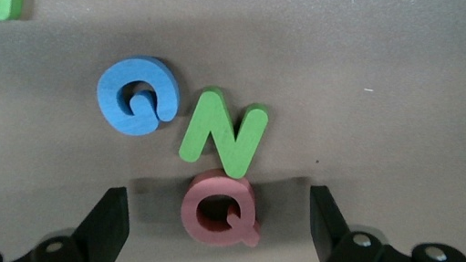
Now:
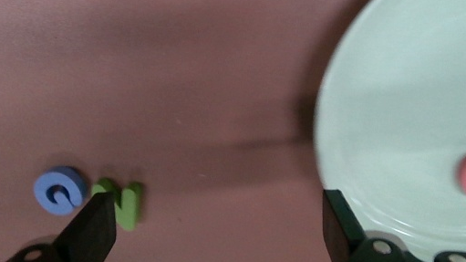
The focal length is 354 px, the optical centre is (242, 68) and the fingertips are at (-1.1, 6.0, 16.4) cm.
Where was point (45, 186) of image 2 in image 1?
[118, 82]
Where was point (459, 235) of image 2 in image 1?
out of view
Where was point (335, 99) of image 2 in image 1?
out of view
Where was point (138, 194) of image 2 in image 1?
[267, 117]
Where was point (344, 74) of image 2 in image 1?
out of view
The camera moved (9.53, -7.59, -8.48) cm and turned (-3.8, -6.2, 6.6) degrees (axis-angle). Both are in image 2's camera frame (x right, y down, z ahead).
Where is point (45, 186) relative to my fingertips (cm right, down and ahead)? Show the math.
Match in image 1: (118, 82)
Lens distortion: small
Without the rotation = (118, 82) rotated by (3.8, 6.2, -6.6) degrees = (161, 70)
Shift in x = 161 - 45 = 116 px
Pixels from centre = 161 - 242 = -81 px
Depth = (focal length * move right - pixels from centre * move ahead) / shift = (354 * 9.53 - (-81) * (-8.48)) / 116 = (3373.62 - 686.88) / 116 = 2686.74 / 116 = 23.2 cm
Right of the camera ~ -13.1 cm
Down from the camera ~ 7.8 cm
From the fingertips = (right, down, depth) - fingertips = (-13.1, 7.8, 23.2) - (-1.1, 6.0, 16.4) = (-12.0, 1.8, 6.8) cm
Between the fingers? no
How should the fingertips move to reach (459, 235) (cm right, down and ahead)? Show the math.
Match in image 1: out of view, so can't triangulate
Estimated depth ~ 21.7 cm
Right of the camera ~ 13.5 cm
Down from the camera ~ 10.4 cm
From the fingertips = (right, down, depth) - fingertips = (13.5, 10.4, 21.7) - (-1.1, 6.0, 16.4) = (14.6, 4.4, 5.3) cm
Between the fingers? no
